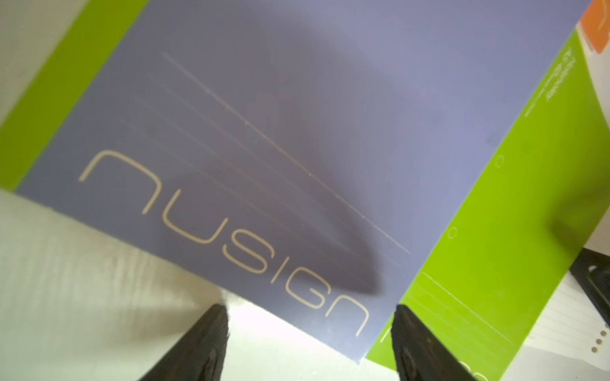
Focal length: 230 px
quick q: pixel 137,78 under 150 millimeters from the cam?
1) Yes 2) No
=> 1) Yes
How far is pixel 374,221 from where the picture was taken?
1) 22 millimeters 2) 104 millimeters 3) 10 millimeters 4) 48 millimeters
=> 2) 104 millimeters
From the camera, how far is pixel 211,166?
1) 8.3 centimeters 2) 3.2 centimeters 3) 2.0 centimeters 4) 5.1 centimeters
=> 1) 8.3 centimeters
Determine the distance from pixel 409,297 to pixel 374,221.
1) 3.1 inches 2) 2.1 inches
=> 2) 2.1 inches
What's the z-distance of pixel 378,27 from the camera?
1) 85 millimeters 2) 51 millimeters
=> 1) 85 millimeters
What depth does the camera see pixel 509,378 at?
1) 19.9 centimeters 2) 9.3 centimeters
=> 1) 19.9 centimeters
